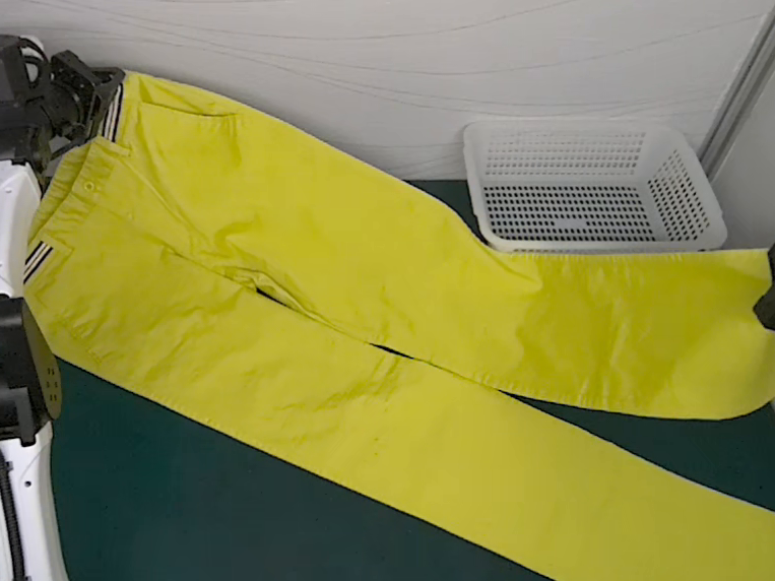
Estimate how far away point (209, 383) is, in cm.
99.1
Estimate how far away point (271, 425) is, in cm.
96.6
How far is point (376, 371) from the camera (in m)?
1.006
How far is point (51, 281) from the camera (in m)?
1.064
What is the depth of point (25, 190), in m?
0.723
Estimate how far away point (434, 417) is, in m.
0.983
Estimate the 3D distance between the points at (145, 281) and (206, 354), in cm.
15.7
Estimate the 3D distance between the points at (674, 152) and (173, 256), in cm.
79.3
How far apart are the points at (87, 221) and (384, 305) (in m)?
0.438
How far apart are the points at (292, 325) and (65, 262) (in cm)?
33.7
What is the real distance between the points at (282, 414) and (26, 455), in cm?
39.1
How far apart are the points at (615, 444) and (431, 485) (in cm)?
24.7
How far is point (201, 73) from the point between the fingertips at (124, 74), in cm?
17.6
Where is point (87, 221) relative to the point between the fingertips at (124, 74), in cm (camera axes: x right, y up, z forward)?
-7.5, -18.6, 9.0
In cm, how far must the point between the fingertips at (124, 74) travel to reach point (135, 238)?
23.7
